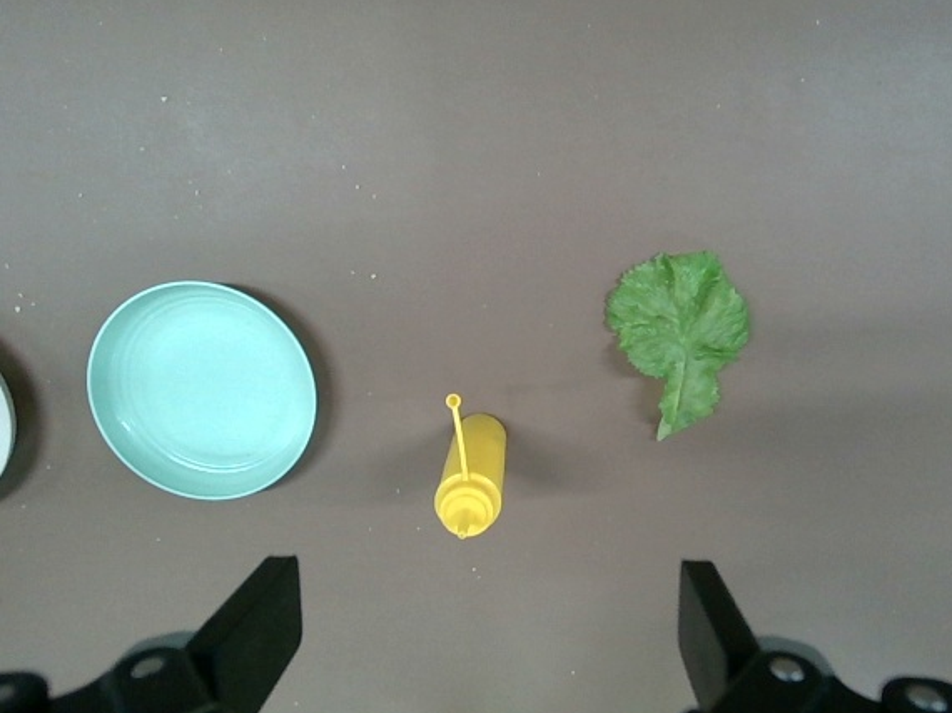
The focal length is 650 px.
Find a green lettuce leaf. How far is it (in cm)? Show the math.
Pixel: (677, 316)
Edge pixels: (652, 259), (716, 404)
Span in pixels = √((716 − 652)² + (404 − 259)²) = 158 px
Real span ≈ 14.5 cm
Depth = focal length × real span / span in pixels = 650 × 14.5 / 158 = 59.7 cm
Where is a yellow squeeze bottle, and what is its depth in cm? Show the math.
Pixel: (473, 475)
Edge pixels: (445, 465), (503, 471)
Span in pixels = √((503 − 445)² + (471 − 465)²) = 58 px
Real span ≈ 4.3 cm
Depth = focal length × real span / span in pixels = 650 × 4.3 / 58 = 48.2 cm
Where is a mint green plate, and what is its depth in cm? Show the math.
Pixel: (202, 383)
Edge pixels: (89, 389), (314, 389)
Span in pixels = 314 − 89 = 225 px
Real span ≈ 19.5 cm
Depth = focal length × real span / span in pixels = 650 × 19.5 / 225 = 56.3 cm
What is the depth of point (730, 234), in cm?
56.4
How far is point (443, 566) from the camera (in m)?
0.626
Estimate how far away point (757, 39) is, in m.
0.531
